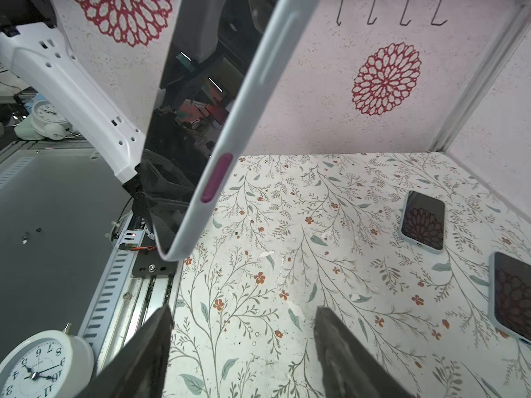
1. Across and up/down, how far is the phone case near [243, 120] from where the TCP is pointing?
Options: 1 millimetre right, then 76 millimetres up | 1 millimetre right, then 76 millimetres down
1 millimetre right, then 76 millimetres up
2. Can you tell how far the phone case near [243, 120] is from the camera?
Options: 250 millimetres | 65 millimetres | 160 millimetres | 102 millimetres
65 millimetres
